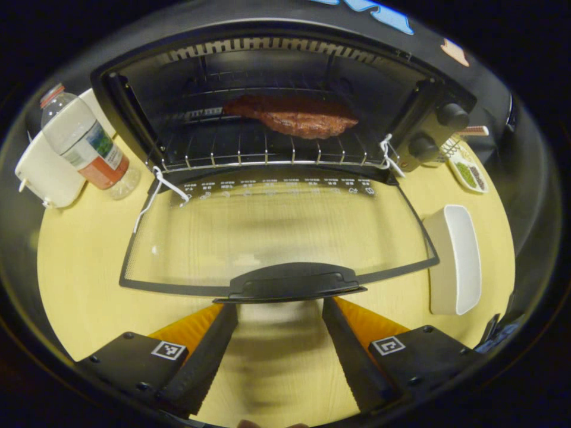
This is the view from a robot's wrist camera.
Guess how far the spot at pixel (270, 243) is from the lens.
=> The scene depth at the spot at pixel (270, 243) is 18.4cm.
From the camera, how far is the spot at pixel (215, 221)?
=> Looking through the camera, the spot at pixel (215, 221) is about 18.8cm away.
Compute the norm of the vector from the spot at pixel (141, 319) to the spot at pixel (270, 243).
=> The spot at pixel (141, 319) and the spot at pixel (270, 243) are 18.2cm apart.
